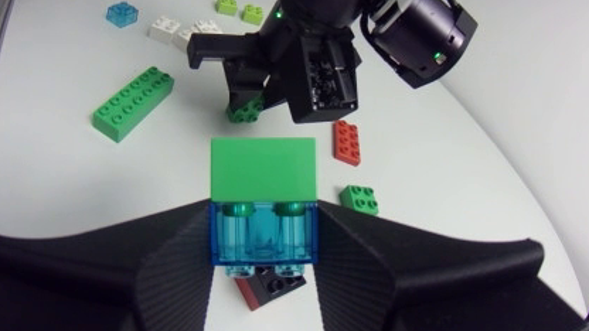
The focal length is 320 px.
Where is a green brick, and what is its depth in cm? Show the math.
Position in the image: (265, 170)
Edges: (210, 169), (316, 169)
Apparent size = 316 - 210 = 106 px
Physical size ≈ 3.2 cm
Distance from the camera = focal length · physical size / apparent size = 320 · 3.2 / 106 = 9.7 cm
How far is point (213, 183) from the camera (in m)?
0.094
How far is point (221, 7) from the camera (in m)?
0.508
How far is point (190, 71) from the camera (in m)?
0.378
